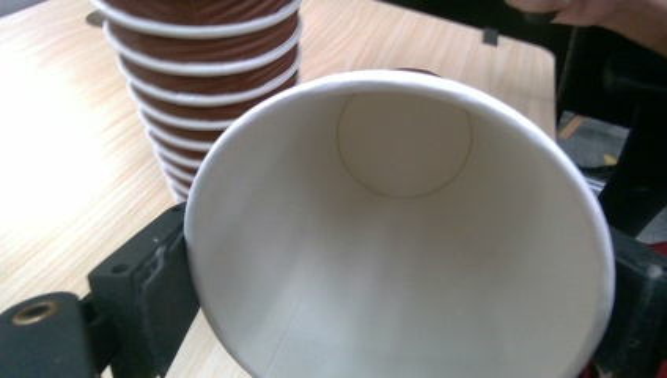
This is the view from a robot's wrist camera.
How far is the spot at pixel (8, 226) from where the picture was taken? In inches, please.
8.8 in.
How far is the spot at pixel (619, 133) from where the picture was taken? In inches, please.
58.0 in.
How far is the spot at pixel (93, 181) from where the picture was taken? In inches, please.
9.9 in.
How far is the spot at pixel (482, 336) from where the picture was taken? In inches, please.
2.9 in.
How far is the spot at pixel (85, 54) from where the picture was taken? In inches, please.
13.8 in.
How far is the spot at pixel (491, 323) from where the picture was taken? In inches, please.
2.9 in.
